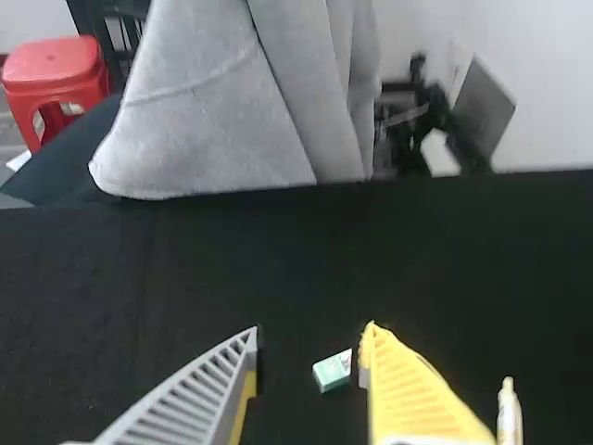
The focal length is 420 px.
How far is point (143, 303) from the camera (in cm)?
32.6
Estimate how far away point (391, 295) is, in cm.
32.6
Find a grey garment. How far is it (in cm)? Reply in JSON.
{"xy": [240, 94], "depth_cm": 33.2}
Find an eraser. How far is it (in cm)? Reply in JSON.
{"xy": [332, 371], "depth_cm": 28.8}
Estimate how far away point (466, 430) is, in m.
0.079
